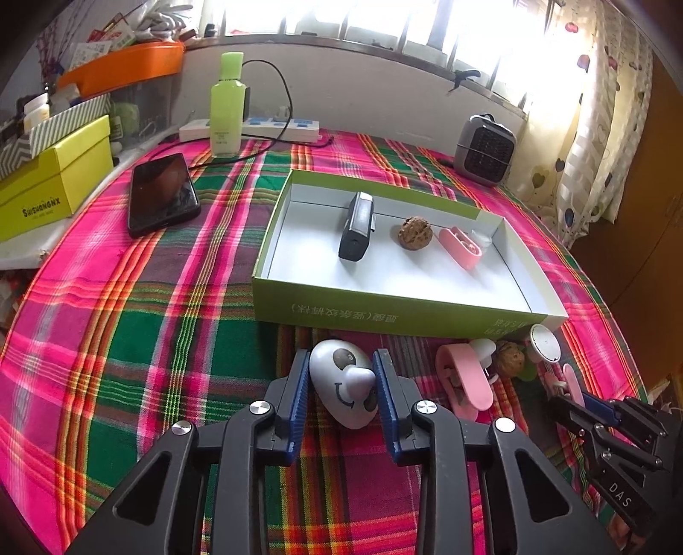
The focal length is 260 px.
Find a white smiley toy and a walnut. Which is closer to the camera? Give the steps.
White smiley toy: pixel (342, 378), depth ≈ 10.2 cm
Walnut: pixel (416, 234), depth ≈ 21.0 cm
Compare the depths: 10.2 < 21.0
Closer to the camera: white smiley toy
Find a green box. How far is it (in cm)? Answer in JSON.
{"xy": [397, 286], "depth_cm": 19.1}
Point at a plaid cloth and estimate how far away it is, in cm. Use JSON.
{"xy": [129, 338], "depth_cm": 12.2}
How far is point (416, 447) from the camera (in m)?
0.06
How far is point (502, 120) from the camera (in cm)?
53.9
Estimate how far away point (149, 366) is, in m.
0.12
